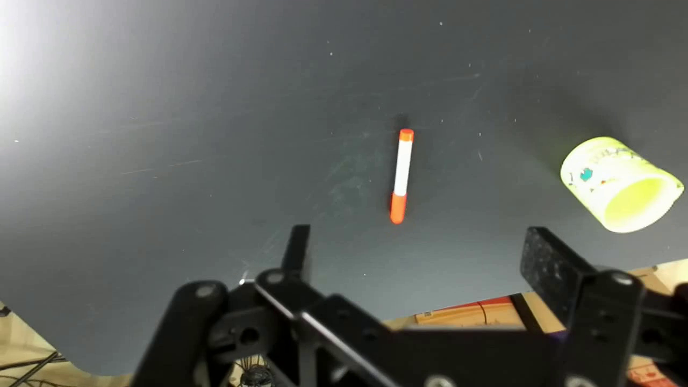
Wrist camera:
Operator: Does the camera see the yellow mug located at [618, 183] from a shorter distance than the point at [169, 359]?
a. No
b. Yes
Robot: a
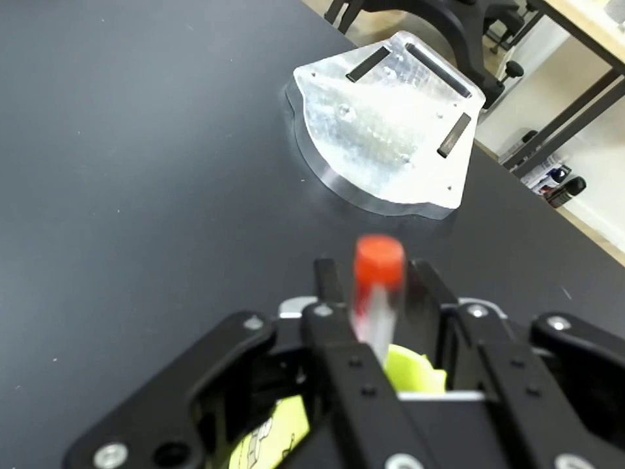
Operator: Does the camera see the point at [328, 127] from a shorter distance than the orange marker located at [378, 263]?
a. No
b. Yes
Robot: a
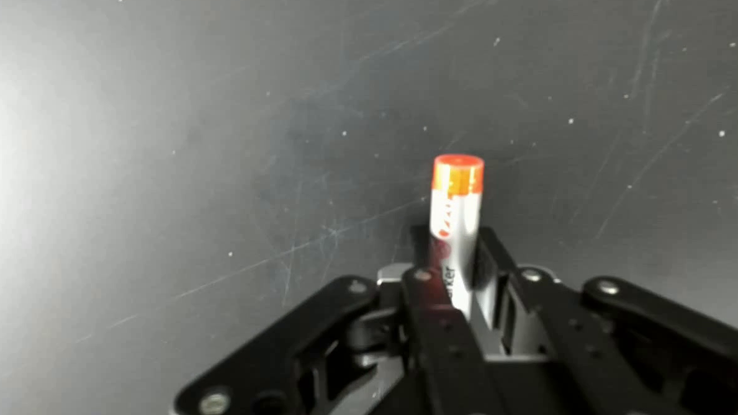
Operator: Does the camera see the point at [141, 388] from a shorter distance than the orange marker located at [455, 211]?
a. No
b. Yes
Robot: a
